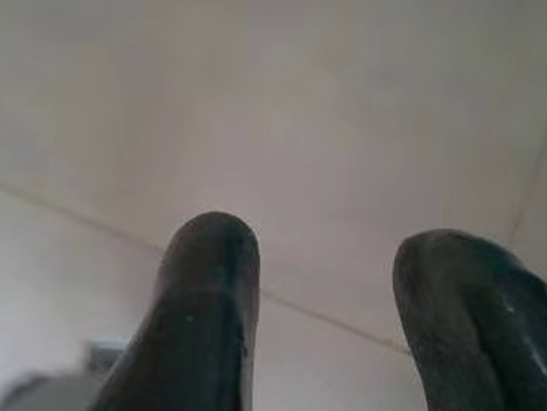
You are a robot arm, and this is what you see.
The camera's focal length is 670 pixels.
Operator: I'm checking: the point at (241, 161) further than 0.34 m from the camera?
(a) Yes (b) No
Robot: a
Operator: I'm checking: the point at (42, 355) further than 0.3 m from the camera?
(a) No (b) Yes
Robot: b
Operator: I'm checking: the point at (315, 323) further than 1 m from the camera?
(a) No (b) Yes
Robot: a
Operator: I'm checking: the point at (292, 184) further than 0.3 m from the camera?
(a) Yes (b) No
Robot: a
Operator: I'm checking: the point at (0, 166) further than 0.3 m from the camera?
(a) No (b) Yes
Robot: b
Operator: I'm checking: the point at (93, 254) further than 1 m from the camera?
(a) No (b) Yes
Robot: a
